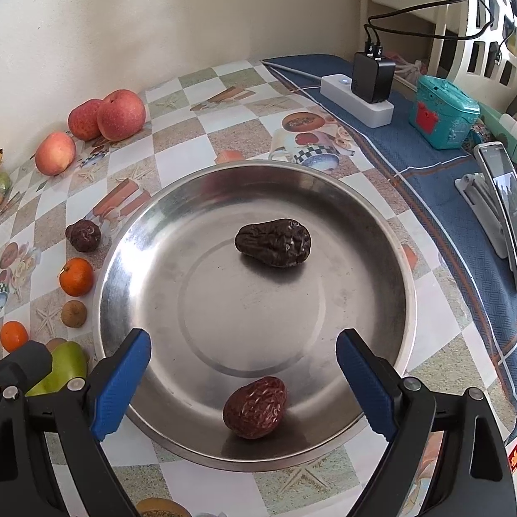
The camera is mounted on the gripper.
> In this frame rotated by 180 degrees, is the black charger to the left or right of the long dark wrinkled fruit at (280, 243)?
left
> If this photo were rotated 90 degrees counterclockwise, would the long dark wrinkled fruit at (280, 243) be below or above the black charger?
below
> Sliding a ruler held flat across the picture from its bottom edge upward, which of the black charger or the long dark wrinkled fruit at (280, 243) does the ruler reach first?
the long dark wrinkled fruit
